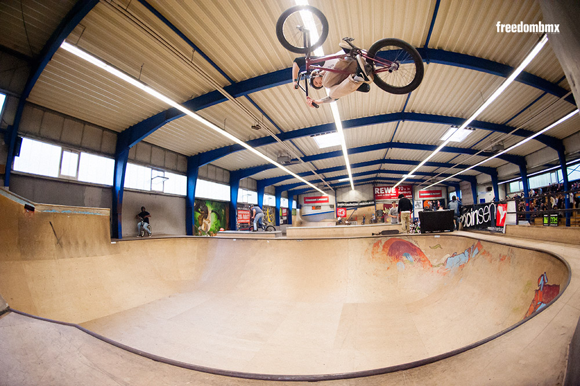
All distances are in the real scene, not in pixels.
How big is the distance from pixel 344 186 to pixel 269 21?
20940 mm

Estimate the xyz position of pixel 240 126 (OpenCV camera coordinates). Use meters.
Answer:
(-2.07, -2.78, 8.70)

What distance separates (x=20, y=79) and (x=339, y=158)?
45.5 ft

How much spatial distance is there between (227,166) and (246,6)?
34.2 ft

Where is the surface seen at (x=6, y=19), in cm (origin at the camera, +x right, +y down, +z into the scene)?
(-579, -354, 426)

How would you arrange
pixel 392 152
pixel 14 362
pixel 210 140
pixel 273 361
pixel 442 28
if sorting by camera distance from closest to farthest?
1. pixel 14 362
2. pixel 273 361
3. pixel 442 28
4. pixel 210 140
5. pixel 392 152

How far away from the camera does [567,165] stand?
10859 mm

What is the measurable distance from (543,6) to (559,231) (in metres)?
4.68

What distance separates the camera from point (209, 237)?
648cm

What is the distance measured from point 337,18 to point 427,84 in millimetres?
4224

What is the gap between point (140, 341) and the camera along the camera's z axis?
265 cm

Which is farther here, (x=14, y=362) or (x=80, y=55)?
(x=80, y=55)

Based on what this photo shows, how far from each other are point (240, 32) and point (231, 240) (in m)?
5.14

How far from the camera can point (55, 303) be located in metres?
3.12

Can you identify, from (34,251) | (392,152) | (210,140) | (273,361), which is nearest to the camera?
(273,361)

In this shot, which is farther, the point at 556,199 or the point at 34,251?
the point at 556,199

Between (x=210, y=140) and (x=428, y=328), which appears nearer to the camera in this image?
(x=428, y=328)

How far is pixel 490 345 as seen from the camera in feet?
3.52

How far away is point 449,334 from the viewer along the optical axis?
241cm

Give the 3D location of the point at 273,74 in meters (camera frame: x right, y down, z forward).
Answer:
(-0.46, -3.30, 5.82)

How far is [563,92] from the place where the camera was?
6.57 m

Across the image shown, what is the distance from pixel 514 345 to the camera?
101 centimetres

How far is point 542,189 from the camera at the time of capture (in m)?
12.3
